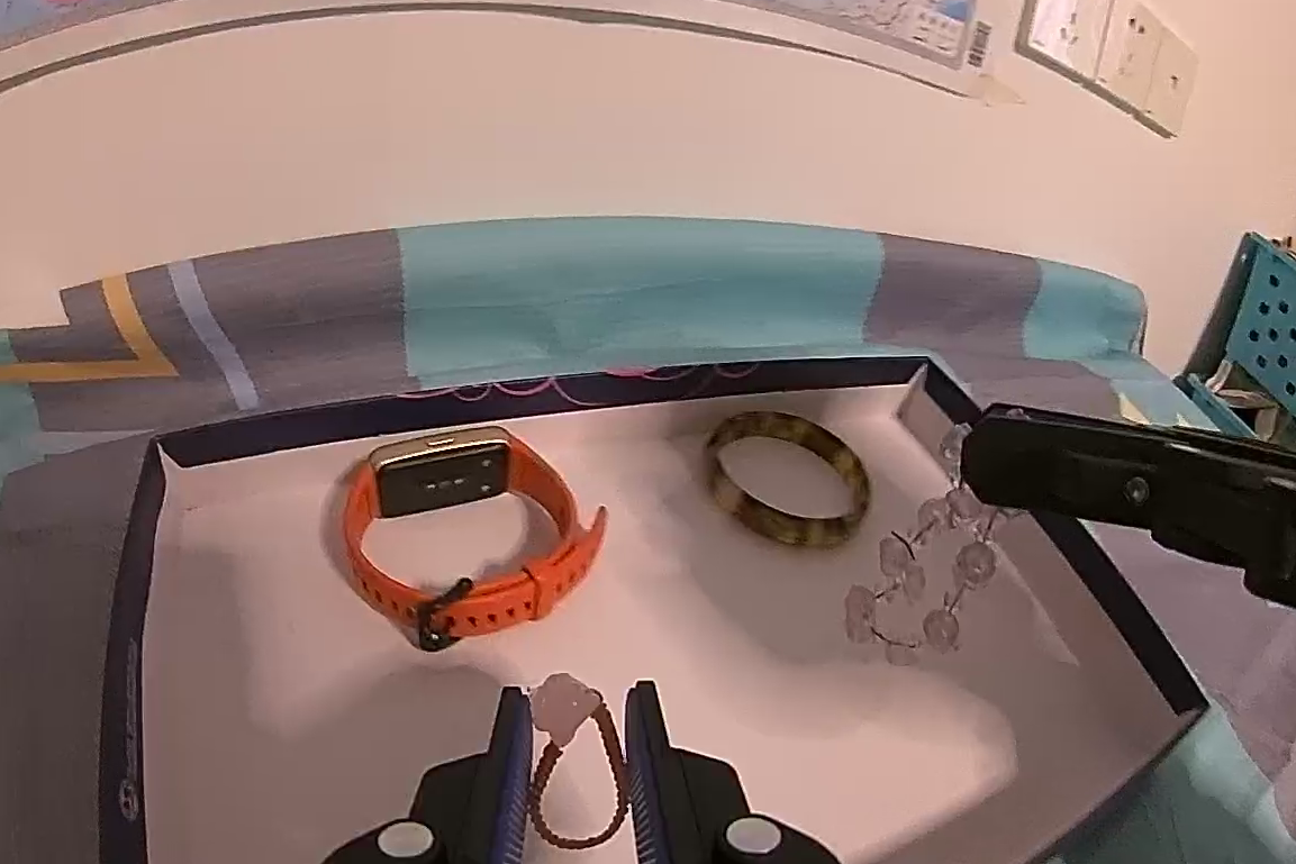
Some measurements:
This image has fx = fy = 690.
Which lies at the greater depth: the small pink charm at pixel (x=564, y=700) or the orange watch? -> the orange watch
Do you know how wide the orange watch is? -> 0.068 m
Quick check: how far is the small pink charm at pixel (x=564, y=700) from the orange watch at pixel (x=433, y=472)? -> 0.092 m
